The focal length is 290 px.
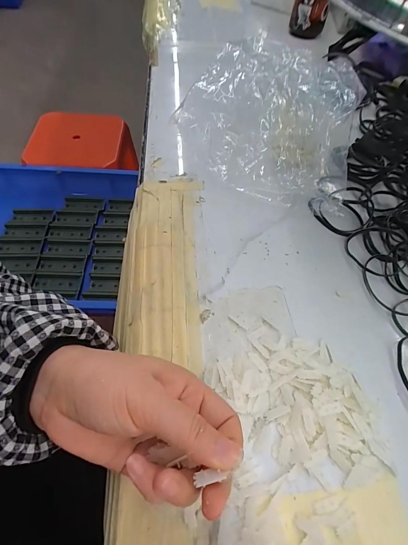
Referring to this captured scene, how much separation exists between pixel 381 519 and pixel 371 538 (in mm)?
14

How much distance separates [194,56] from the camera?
0.61 m

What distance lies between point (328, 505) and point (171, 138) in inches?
16.32

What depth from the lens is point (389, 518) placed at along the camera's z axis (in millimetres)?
197

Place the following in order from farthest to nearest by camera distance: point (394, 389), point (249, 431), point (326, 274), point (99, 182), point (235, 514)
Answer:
point (99, 182) → point (326, 274) → point (394, 389) → point (249, 431) → point (235, 514)

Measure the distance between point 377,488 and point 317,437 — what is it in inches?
1.97

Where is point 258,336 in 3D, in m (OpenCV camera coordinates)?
(0.049, 0.057, 0.261)

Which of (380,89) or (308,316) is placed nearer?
(308,316)

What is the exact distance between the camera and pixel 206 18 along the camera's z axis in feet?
2.19

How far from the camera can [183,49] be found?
595 millimetres

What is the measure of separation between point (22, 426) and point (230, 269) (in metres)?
0.21

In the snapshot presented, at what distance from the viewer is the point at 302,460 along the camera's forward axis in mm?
206

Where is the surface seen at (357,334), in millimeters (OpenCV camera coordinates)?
(142, 57, 269)

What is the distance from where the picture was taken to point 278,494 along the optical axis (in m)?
0.20

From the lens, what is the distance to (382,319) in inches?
10.91

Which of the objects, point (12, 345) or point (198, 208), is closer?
point (12, 345)

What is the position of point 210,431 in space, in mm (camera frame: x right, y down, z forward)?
(3, 86, 157)

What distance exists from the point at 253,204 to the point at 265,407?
221mm

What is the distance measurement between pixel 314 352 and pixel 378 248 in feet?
0.52

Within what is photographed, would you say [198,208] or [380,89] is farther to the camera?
[380,89]

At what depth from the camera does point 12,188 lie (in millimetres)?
724

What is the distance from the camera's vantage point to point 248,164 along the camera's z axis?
0.38 meters

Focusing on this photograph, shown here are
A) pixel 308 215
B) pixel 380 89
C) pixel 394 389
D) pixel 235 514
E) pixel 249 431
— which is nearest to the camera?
pixel 235 514
